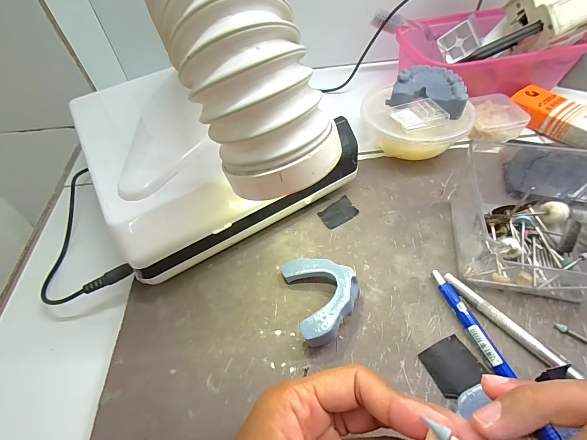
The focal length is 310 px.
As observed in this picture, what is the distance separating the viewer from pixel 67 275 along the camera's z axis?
26.5 cm

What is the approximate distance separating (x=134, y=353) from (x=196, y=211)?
4.14 inches

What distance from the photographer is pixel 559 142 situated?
319 millimetres

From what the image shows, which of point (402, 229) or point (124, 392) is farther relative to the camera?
point (402, 229)

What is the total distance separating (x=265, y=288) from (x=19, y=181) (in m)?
0.478

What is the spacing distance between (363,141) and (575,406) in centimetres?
27.5

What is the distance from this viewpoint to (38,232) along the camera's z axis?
287mm

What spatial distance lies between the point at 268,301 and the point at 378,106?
0.215m

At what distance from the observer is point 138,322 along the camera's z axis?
0.225 metres

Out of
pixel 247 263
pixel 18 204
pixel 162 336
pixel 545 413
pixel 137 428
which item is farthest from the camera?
pixel 18 204

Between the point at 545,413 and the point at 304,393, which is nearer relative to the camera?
the point at 545,413

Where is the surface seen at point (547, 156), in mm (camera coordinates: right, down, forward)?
(188, -47, 231)

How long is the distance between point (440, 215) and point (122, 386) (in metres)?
0.271

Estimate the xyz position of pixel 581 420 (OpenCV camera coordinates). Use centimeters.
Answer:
(10.2, 7.1, 11.1)

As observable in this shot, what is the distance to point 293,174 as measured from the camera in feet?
0.467

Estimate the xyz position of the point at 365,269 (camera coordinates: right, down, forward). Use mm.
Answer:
(56, 38, 244)

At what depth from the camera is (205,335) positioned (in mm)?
220

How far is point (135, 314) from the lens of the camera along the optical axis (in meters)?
0.227

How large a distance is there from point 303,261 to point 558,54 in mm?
351

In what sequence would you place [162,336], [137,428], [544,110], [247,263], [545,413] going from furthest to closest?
[544,110] → [247,263] → [162,336] → [137,428] → [545,413]

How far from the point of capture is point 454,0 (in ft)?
1.294

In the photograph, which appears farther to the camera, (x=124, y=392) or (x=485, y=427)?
(x=124, y=392)

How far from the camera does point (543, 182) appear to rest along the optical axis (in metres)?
0.244
